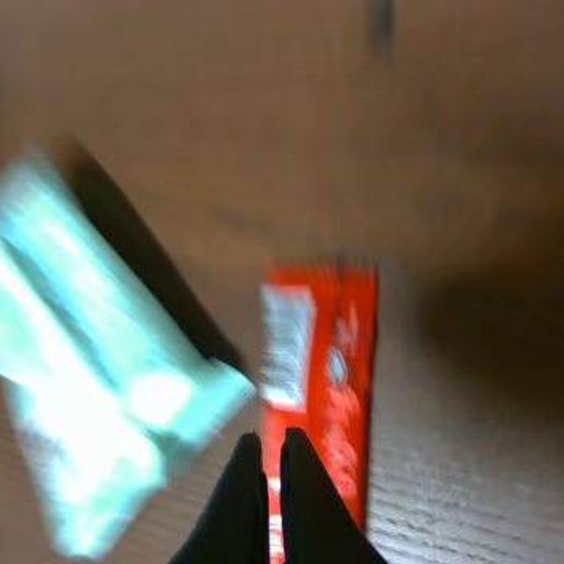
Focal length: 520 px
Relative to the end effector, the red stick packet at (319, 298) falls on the right.
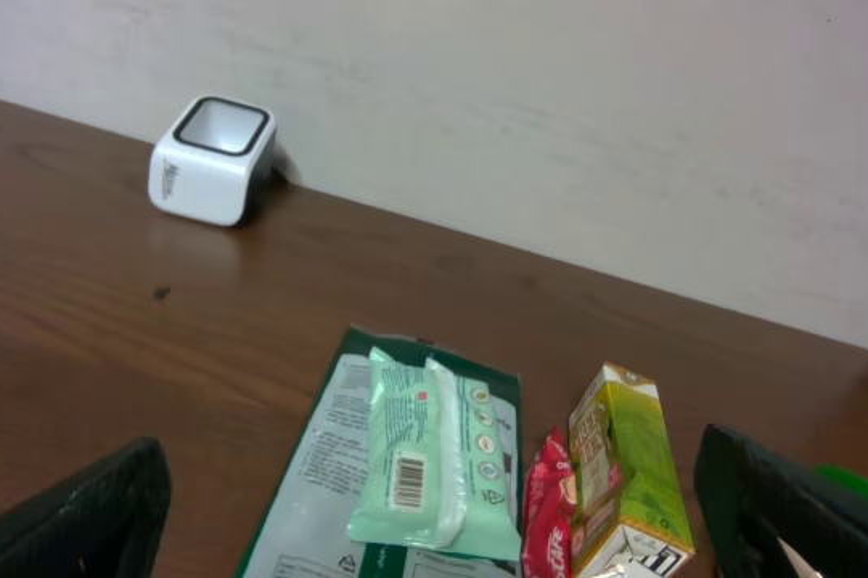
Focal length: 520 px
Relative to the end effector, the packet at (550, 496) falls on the right.
